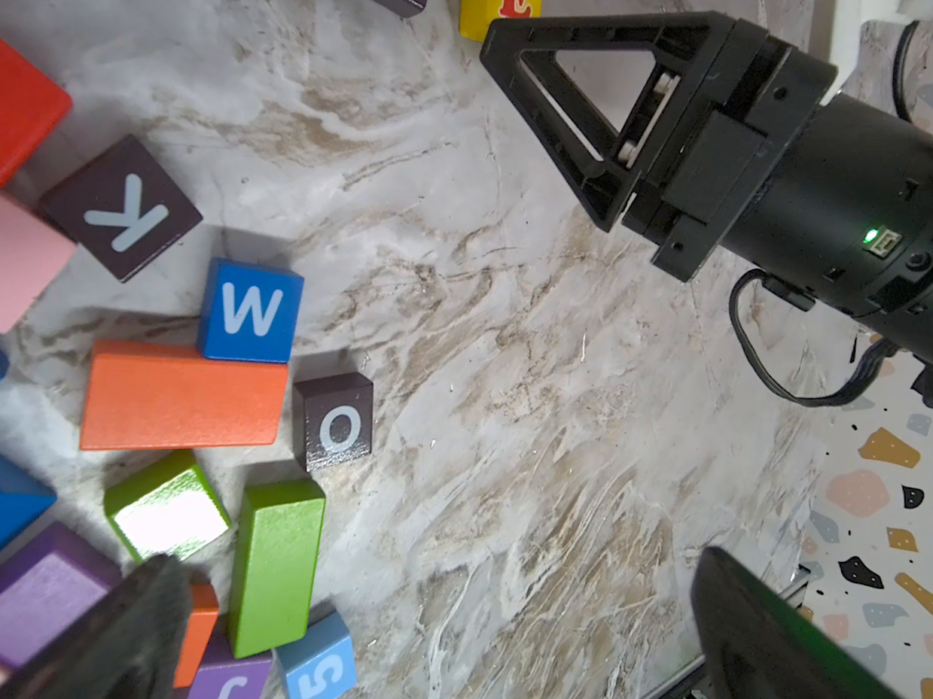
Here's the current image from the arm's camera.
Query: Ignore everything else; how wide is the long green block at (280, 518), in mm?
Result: 31 mm.
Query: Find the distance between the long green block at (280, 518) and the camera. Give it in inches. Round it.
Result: 8 in.
